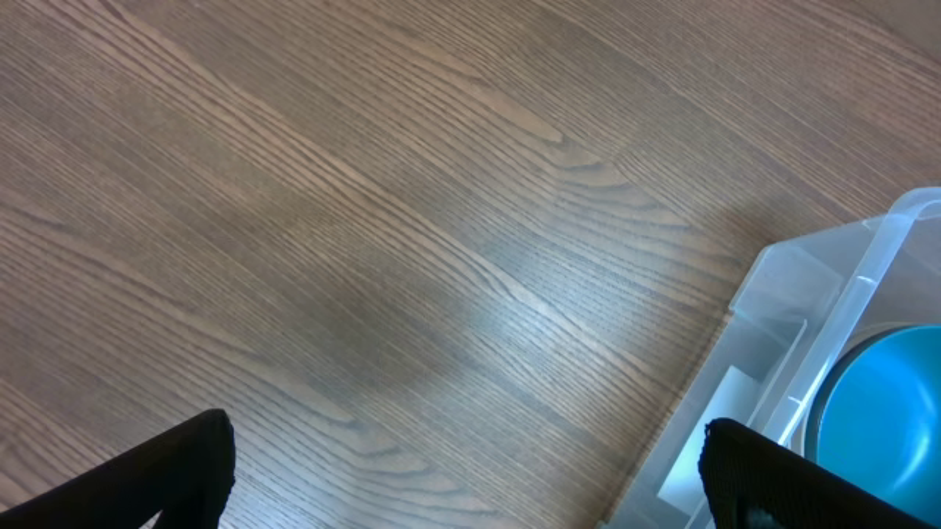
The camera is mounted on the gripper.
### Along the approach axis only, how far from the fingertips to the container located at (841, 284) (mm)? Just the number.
182

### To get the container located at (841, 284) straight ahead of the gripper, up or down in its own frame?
down

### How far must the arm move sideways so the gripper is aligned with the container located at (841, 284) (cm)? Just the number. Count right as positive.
+22.4

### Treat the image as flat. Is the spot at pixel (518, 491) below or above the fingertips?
below

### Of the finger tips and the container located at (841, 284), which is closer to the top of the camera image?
the container located at (841, 284)

